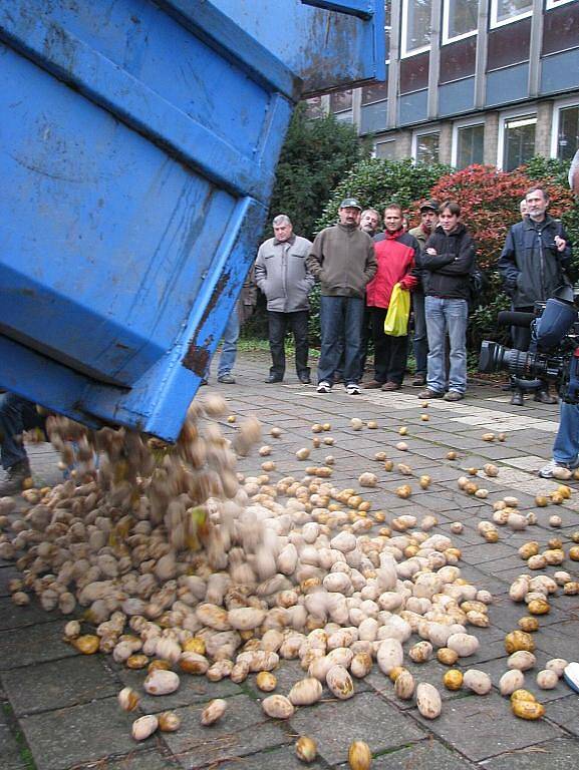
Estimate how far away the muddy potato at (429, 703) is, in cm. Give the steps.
Opposite edges: (429, 683), (429, 719)
Real size ≈ 10.9 cm
Apparent size = 719 − 683 = 36 px
Focal length ≈ 840 px
Distance from the camera = focal length × real size ÷ apparent size = 840 × 10.9 ÷ 36 = 254.3 cm
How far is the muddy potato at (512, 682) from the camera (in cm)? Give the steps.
Opposite edges: (510, 669), (510, 695)
Real size ≈ 8.4 cm
Apparent size = 695 − 669 = 26 px
Distance from the camera = focal length × real size ÷ apparent size = 840 × 8.4 ÷ 26 = 271.4 cm
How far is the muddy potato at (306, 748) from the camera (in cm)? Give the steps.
Opposite edges: (306, 736), (306, 763)
Real size ≈ 7.4 cm
Apparent size = 763 − 736 = 27 px
Distance from the camera = focal length × real size ÷ apparent size = 840 × 7.4 ÷ 27 = 230.2 cm
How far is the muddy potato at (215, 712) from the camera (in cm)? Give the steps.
Opposite edges: (223, 699), (202, 725)
Real size ≈ 9.8 cm
Apparent size = √((223 − 202)² + (725 − 699)²) = 33 px
Distance from the camera = focal length × real size ÷ apparent size = 840 × 9.8 ÷ 33 = 249.5 cm
